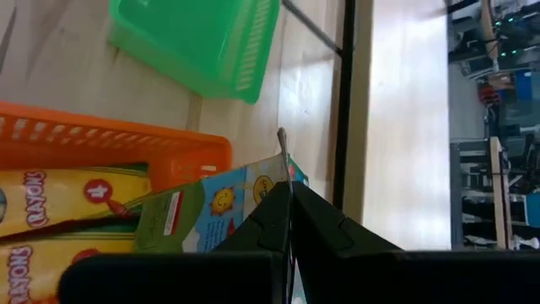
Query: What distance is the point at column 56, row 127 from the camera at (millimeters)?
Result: 132 millimeters
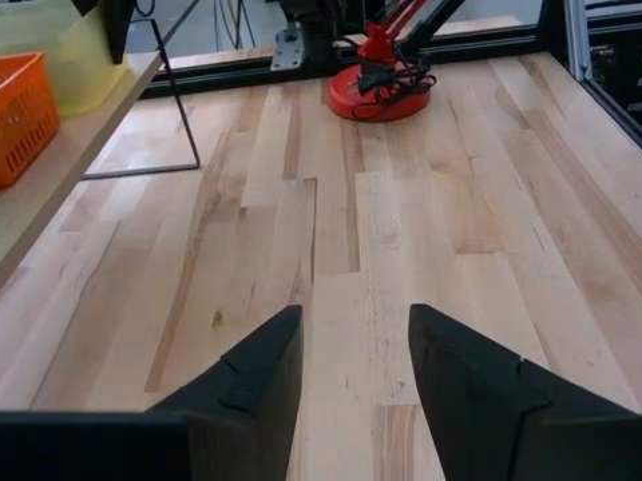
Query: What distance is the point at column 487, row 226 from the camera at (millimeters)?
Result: 423 millimeters
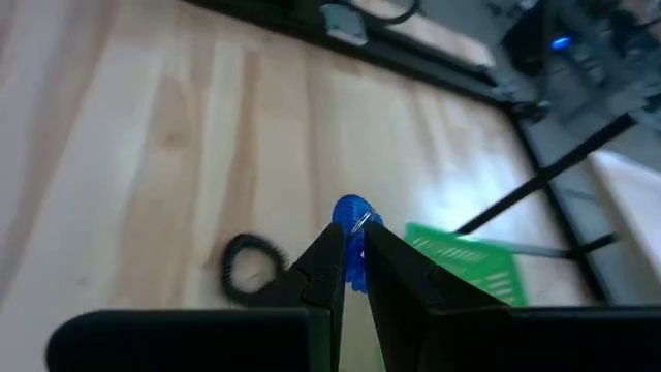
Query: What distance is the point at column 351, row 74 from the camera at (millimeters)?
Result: 416 millimeters
